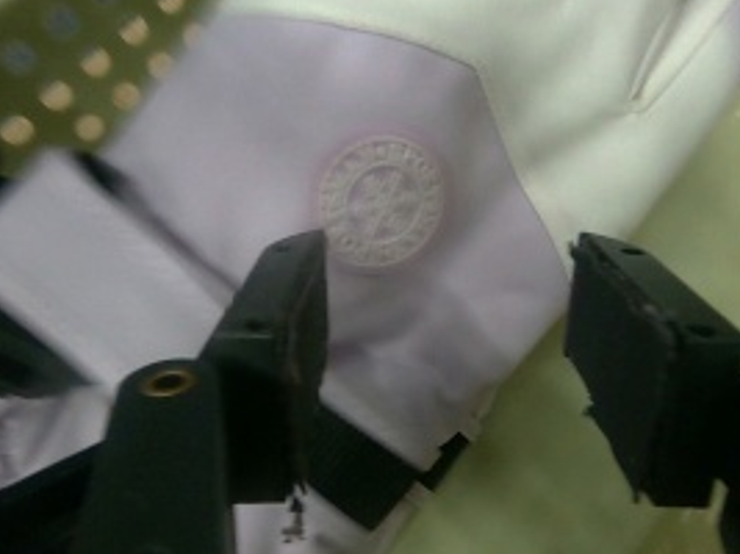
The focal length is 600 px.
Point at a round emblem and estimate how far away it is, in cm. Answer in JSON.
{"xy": [381, 198], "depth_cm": 11.3}
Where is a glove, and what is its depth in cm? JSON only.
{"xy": [444, 95], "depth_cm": 11.7}
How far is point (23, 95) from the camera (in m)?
0.167
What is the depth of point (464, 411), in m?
0.125
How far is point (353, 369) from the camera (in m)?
0.110
